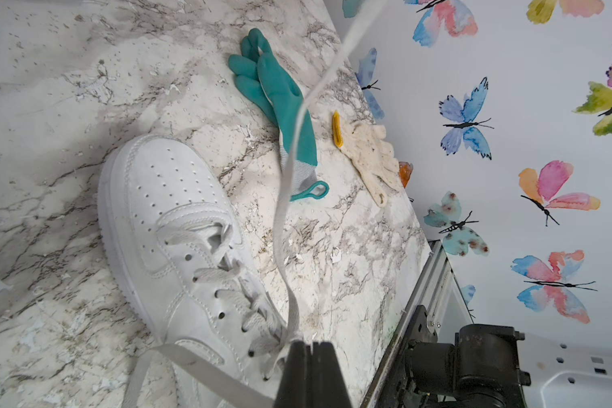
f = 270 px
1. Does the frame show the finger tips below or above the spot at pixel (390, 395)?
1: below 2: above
2
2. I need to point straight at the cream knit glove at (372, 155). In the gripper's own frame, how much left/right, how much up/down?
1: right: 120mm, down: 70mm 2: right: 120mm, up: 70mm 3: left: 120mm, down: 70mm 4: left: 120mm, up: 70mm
1
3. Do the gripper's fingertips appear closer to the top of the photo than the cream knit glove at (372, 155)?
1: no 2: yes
1
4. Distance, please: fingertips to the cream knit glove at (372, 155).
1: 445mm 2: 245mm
1
